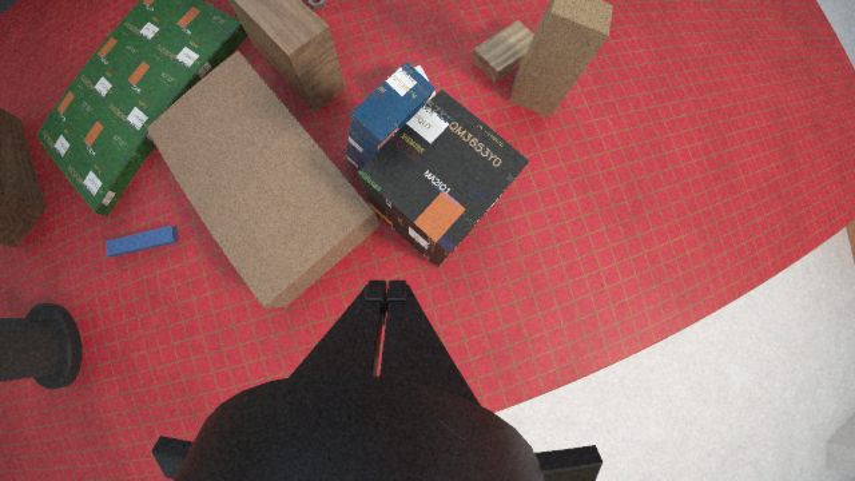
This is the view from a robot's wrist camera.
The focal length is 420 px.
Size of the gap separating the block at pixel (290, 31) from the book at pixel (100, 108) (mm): 16
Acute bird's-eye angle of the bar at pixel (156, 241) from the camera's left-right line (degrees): 10
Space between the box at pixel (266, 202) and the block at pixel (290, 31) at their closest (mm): 20
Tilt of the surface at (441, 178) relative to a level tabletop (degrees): 0
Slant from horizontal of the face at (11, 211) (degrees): 90
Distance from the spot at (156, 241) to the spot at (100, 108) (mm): 167
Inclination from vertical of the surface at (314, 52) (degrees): 0
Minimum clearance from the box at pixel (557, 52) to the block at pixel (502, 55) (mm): 6
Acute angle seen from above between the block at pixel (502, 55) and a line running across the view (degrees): 41
